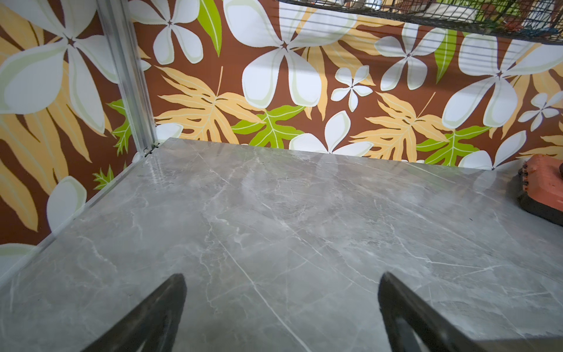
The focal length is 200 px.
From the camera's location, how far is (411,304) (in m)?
0.073

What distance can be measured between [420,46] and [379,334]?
0.511 meters

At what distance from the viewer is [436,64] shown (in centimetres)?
44.6

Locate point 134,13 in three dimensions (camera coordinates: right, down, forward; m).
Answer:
(-0.282, -0.291, 0.383)

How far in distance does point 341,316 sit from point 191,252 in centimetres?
19.0

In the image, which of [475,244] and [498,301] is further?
[475,244]

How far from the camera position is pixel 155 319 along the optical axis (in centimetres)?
7.4

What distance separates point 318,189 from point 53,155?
0.428m

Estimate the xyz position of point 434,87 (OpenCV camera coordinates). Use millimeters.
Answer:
(369, -193, 471)

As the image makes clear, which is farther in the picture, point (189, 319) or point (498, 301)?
point (498, 301)

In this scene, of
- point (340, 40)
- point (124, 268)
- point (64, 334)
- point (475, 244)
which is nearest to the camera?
point (64, 334)

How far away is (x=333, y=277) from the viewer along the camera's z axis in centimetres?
24.7

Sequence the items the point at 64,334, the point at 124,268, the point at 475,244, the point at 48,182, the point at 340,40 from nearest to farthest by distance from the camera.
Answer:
1. the point at 64,334
2. the point at 124,268
3. the point at 48,182
4. the point at 475,244
5. the point at 340,40

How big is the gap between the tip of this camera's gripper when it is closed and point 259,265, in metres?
0.167

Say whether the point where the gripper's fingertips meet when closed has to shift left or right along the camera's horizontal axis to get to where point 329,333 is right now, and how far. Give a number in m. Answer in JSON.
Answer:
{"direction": "right", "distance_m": 0.049}

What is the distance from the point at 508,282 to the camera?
0.880ft

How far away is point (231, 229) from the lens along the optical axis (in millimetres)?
289

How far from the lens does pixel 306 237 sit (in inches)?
11.55

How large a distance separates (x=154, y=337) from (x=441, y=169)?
657 mm

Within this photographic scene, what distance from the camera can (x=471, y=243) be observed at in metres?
0.320

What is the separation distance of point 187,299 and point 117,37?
45.6 cm

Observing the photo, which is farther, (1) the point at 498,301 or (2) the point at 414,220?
(2) the point at 414,220

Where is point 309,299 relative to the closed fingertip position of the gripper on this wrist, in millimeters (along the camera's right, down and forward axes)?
(33, 82, 128)

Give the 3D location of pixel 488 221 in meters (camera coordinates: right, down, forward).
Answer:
(0.390, 0.084, 0.369)

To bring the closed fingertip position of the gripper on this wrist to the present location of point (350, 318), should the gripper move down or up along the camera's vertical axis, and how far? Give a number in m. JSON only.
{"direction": "down", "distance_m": 0.095}

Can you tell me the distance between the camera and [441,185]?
1.496ft

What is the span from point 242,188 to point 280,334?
22.7 cm
